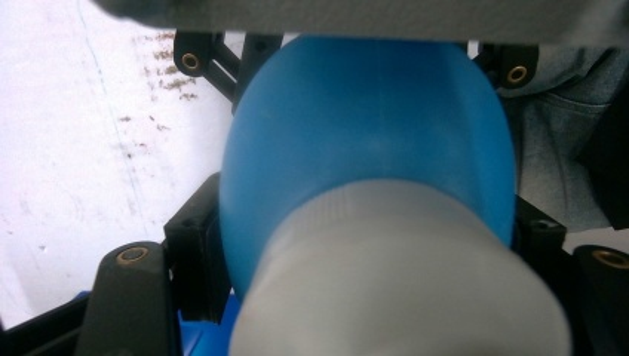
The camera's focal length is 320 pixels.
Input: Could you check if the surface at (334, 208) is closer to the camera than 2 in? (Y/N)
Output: N
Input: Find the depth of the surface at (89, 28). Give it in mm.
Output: Estimated at 240 mm.
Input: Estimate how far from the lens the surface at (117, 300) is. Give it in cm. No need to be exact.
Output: Around 7 cm.
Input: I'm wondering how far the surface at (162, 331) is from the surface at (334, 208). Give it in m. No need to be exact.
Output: Looks like 0.04 m.
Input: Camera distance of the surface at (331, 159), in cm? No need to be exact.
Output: The surface at (331, 159) sits about 7 cm away.
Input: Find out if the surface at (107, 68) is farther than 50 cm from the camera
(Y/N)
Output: N
